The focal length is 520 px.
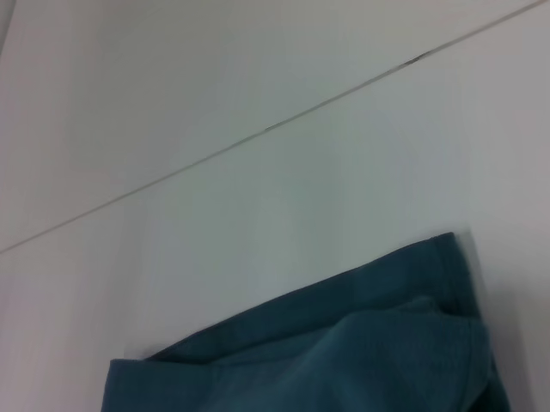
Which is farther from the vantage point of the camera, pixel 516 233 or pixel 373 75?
pixel 373 75

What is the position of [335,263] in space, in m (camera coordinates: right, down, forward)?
(0.031, 0.031, 0.293)

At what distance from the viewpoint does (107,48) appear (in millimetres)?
611

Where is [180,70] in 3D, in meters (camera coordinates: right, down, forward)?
(-0.092, -0.128, 0.487)

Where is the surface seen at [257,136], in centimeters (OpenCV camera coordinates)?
(-1.7, -5.3, 38.2)

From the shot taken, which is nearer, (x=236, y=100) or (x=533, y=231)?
(x=533, y=231)

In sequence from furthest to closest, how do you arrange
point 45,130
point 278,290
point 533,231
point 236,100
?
point 45,130 → point 236,100 → point 278,290 → point 533,231

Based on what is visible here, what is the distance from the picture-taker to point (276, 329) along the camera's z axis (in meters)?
0.295

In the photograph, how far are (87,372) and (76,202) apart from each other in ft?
0.606

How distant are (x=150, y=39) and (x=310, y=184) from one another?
0.313 metres

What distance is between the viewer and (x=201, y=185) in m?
0.404

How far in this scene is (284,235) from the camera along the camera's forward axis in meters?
0.329

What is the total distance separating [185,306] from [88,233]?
0.567ft

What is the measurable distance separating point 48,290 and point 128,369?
20.5 centimetres

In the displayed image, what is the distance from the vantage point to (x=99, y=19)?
0.660 metres

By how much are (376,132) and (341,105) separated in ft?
0.128

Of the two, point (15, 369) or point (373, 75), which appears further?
point (15, 369)

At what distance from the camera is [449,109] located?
0.284 m

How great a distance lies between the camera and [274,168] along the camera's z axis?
14.07 inches

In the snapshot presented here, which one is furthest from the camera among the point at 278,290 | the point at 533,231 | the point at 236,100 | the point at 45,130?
the point at 45,130

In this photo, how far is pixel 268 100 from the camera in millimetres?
388

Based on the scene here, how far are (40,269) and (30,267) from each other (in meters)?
0.023

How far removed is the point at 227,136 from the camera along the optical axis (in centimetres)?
40.6
